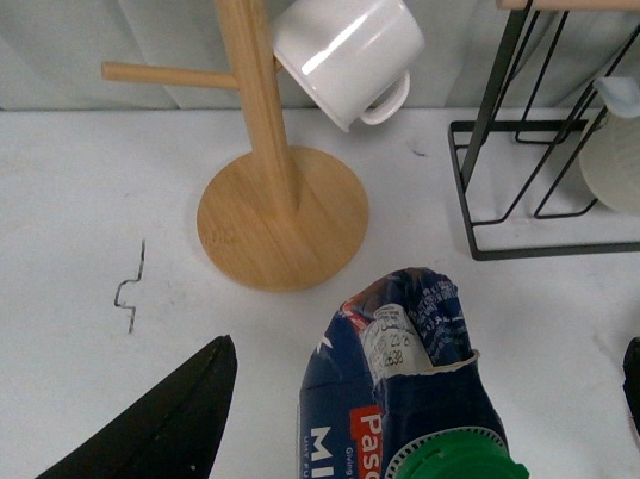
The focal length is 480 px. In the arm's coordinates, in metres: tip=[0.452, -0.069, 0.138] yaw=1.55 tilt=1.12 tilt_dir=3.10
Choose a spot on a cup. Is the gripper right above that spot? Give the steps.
Cup: at (347, 39)
Going straight down, the gripper lands at: (411, 361)
Offset right in the image ~ -0.023 m
Offset up in the image ~ 0.181 m
Image right, in the arm's axes = (cos(yaw), sin(yaw)) = (cos(1.55), sin(1.55)) = (0.021, 1.000)
Image up, in the arm's axes = (-sin(yaw), cos(yaw)) = (-1.000, 0.021)
Move = offset right * image right + offset up * image up = -0.023 * (0.021, 1.000) + 0.181 * (-1.000, 0.021) = (-0.181, -0.019) m
Target = tip + move = (0.452, -0.069) + (-0.181, -0.019) = (0.271, -0.088) m
Length of the move = sqrt((-0.181)**2 + (-0.019)**2) = 0.182 m
Lined up (within 0.02 m)? 0.182 >= 0.02, so no
